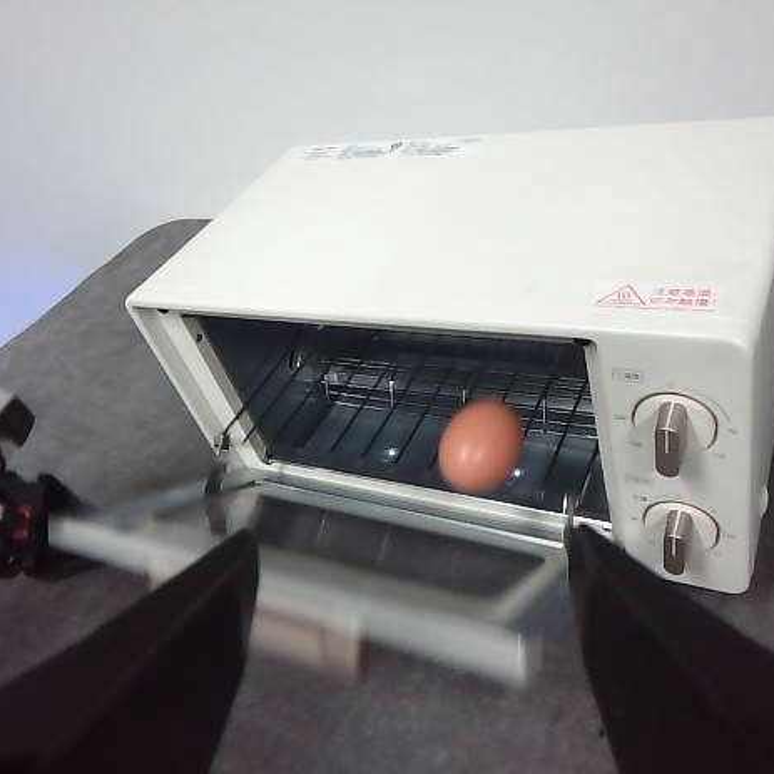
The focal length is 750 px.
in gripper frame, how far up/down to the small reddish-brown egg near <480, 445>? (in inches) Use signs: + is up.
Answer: -5.0
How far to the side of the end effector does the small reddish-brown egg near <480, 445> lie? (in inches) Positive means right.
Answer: +1.6
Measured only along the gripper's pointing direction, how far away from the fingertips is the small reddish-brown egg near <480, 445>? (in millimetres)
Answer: 290
